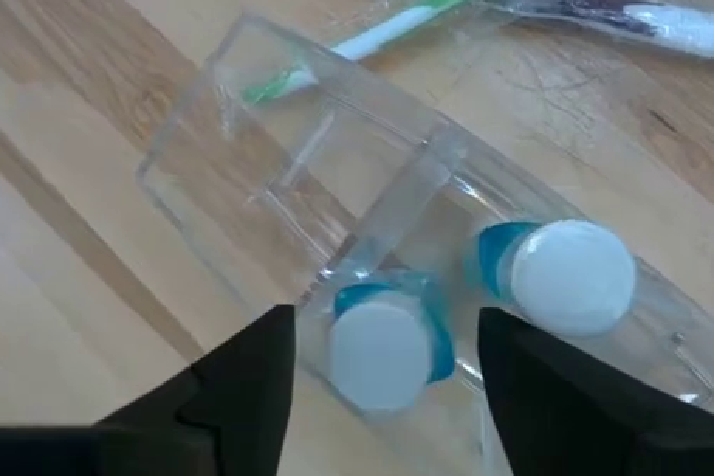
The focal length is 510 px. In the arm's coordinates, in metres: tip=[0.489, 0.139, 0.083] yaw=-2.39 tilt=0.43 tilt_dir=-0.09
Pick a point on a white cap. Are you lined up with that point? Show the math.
White cap: at (378, 334)
Where the gripper would land: (387, 327)
Gap right in the image ~ 0.000 m
Gap up in the image ~ 0.000 m
Image right, in the arm's axes = (cos(yaw), sin(yaw)) = (cos(-2.39), sin(-2.39)) = (-0.731, -0.683)
Image up, in the arm's axes = (-sin(yaw), cos(yaw)) = (0.683, -0.731)
Move = gap right * image right + gap up * image up = 0.000 * (-0.731, -0.683) + 0.000 * (0.683, -0.731) = (0.000, 0.000) m
Target = tip + move = (0.489, 0.139) + (0.000, 0.000) = (0.489, 0.139) m
Distance to move = sqrt(0.000**2 + 0.000**2) = 0.000 m
Lined up (within 0.02 m)? 0.000 < 0.02, so yes
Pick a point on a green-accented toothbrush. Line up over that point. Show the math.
Green-accented toothbrush: at (361, 45)
Where the gripper would land: (387, 327)
Gap right in the image ~ -0.028 m
Gap up in the image ~ 0.090 m
Image right, in the arm's axes = (cos(yaw), sin(yaw)) = (cos(-2.39), sin(-2.39)) = (-0.731, -0.683)
Image up, in the arm's axes = (-sin(yaw), cos(yaw)) = (0.683, -0.731)
Move = gap right * image right + gap up * image up = -0.028 * (-0.731, -0.683) + 0.090 * (0.683, -0.731) = (0.082, -0.047) m
Target = tip + move = (0.489, 0.139) + (0.082, -0.047) = (0.571, 0.092) m
Distance to move = sqrt(0.082**2 + (-0.047)**2) = 0.095 m
Already lined up (within 0.02 m)? 0.095 >= 0.02, so no
